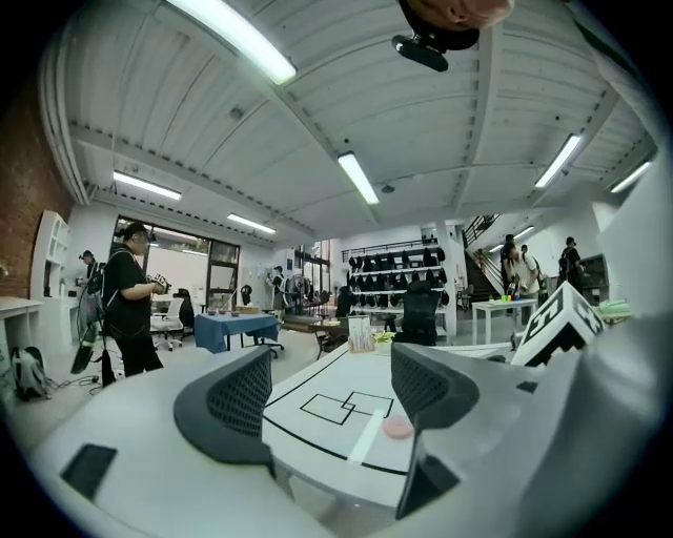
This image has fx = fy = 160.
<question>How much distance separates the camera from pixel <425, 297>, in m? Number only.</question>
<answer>1.89</answer>
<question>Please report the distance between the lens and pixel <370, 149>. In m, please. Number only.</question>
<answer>1.84</answer>
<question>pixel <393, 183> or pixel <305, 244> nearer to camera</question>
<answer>pixel <393, 183></answer>
